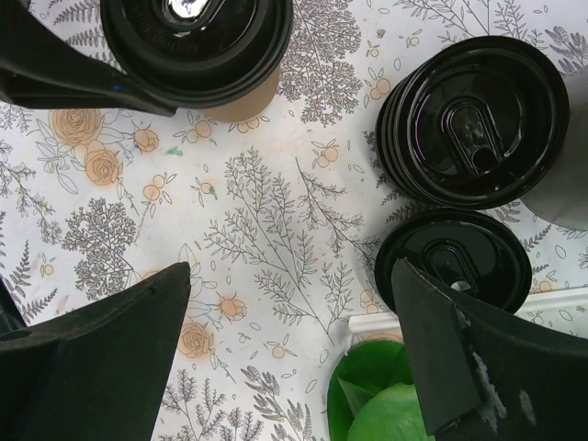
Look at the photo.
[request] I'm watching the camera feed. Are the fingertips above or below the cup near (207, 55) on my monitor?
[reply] Below.
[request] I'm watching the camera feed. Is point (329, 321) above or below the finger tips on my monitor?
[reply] Below.
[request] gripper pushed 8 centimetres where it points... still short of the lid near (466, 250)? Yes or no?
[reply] No.
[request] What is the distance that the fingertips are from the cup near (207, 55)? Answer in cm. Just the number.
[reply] 10.2
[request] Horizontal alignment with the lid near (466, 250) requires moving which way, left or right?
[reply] right
